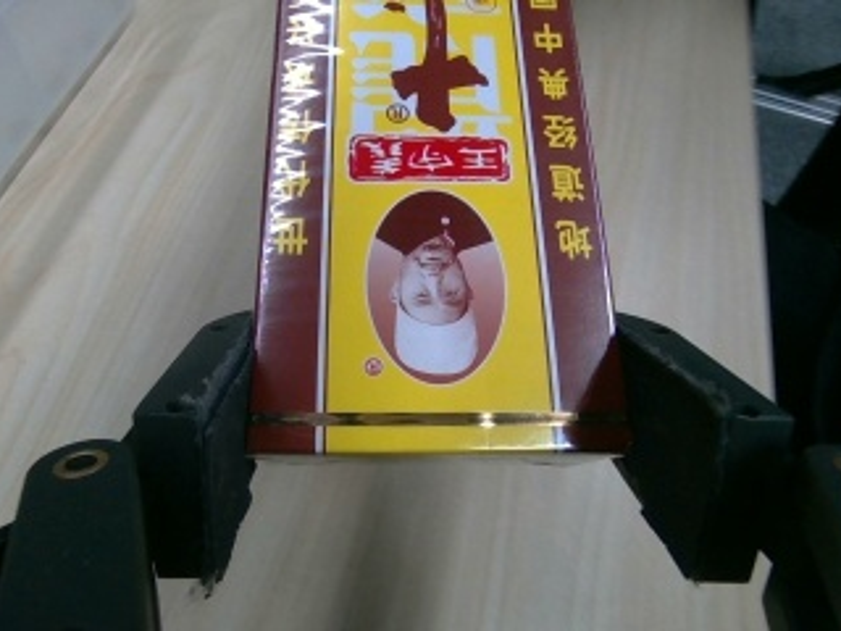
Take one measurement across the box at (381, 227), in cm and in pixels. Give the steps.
True size ≈ 5.2 cm
Endpoints: (264, 227), (600, 227)
Apparent size = 600 - 264 = 336 px
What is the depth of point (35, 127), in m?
0.20
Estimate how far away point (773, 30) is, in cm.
130.5
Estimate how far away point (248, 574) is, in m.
0.15
